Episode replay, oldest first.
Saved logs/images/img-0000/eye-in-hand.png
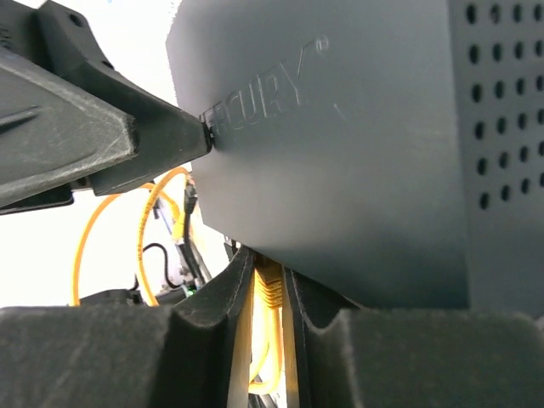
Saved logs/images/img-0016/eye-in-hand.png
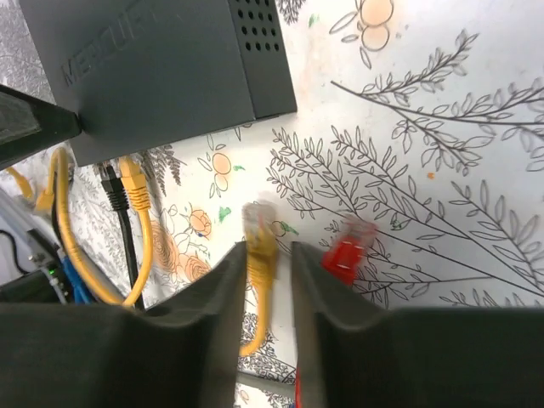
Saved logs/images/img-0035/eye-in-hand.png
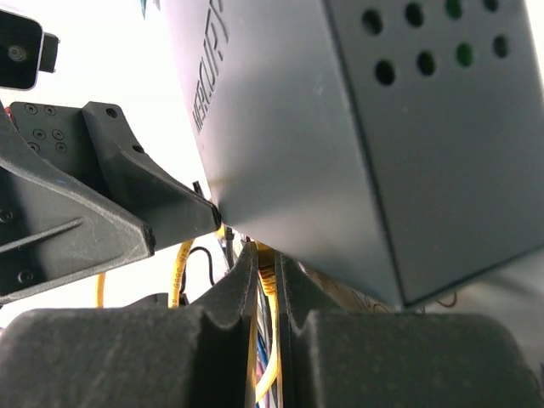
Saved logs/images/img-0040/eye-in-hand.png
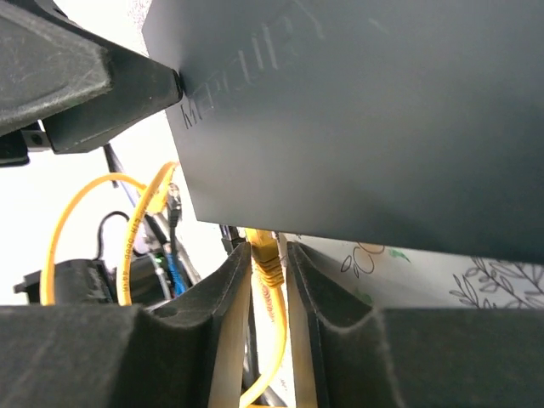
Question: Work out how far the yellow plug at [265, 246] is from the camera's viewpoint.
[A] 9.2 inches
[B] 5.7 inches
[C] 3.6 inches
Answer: B

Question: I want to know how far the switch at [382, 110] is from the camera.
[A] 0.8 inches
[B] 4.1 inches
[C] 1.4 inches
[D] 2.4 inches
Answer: D

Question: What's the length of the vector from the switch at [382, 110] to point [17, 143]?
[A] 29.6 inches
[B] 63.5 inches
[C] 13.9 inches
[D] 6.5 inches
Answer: D

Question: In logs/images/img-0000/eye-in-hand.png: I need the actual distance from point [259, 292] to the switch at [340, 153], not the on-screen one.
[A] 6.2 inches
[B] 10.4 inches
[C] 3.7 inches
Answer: C

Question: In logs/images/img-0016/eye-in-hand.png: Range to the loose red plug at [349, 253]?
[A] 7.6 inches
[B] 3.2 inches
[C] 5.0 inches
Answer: C

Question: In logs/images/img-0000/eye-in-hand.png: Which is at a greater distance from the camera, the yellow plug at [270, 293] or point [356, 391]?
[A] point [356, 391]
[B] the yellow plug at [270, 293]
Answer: B

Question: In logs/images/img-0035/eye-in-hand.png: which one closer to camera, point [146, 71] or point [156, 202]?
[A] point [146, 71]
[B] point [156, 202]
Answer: B

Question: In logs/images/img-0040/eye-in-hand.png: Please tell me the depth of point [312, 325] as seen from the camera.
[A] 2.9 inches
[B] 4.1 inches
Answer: A

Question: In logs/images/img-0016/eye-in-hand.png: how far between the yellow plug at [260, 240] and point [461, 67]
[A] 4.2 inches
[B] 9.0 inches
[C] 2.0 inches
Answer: A

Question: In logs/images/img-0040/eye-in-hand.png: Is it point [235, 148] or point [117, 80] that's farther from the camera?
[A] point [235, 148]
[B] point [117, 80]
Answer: B

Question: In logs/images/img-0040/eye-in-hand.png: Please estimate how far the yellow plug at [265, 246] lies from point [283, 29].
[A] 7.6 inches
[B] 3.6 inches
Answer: B

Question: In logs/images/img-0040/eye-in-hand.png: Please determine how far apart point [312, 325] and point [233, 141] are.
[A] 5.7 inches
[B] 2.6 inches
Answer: B

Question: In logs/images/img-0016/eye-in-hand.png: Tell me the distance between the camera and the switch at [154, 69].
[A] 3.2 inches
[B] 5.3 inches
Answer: B

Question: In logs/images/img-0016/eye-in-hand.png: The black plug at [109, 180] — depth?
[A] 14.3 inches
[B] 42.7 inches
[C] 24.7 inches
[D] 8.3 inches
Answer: D

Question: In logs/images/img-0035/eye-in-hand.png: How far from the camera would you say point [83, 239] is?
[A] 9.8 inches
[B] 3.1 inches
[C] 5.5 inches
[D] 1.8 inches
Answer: C

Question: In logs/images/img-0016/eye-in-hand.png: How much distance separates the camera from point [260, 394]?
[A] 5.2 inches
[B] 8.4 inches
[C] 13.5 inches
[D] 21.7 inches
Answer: B

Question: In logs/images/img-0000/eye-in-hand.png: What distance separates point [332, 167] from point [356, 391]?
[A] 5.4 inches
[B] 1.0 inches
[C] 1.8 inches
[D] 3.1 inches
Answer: C

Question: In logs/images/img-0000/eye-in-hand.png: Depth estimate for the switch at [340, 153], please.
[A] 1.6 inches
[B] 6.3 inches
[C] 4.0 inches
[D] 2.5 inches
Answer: D

